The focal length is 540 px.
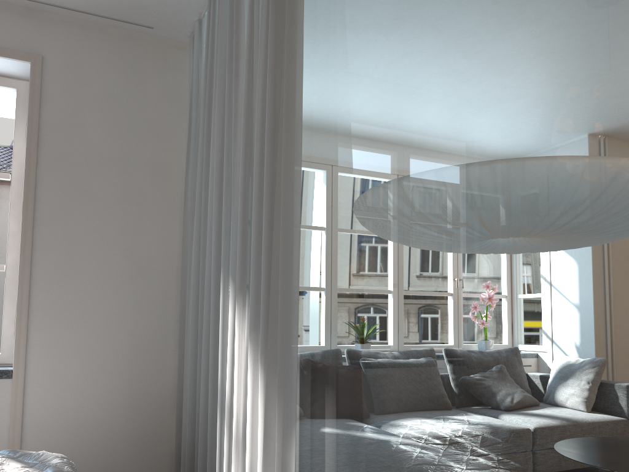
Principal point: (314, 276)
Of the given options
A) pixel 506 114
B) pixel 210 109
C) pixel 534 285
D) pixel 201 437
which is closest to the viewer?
pixel 534 285

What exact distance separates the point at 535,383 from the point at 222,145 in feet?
6.16

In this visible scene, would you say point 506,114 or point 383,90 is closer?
point 506,114

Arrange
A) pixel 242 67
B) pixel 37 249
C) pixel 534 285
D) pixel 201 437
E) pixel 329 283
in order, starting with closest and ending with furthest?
1. pixel 534 285
2. pixel 329 283
3. pixel 242 67
4. pixel 201 437
5. pixel 37 249

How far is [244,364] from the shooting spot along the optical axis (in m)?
2.02

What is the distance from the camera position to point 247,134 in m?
2.08

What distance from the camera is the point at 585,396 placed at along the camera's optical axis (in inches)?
32.0

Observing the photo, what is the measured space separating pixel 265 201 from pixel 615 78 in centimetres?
121

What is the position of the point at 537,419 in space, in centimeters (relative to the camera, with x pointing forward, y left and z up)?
(89, -37, -23)

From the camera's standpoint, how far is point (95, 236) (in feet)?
10.1

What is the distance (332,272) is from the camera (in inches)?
63.4

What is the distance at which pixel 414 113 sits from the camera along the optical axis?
4.12 feet

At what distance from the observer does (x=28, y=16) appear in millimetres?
3016

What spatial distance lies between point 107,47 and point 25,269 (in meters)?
1.38

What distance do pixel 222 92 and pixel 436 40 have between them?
1477mm

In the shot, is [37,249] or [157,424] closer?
[37,249]

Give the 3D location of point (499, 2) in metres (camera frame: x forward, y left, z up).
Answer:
(1.02, -0.35, 0.51)

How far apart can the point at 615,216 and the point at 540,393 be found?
0.30 m

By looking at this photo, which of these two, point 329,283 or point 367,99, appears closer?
point 367,99

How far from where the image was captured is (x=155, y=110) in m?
3.27

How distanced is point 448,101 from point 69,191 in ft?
8.26

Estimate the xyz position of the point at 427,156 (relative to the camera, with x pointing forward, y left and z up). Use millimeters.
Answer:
(1202, -251, 266)

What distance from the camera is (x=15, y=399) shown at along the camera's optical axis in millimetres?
2844
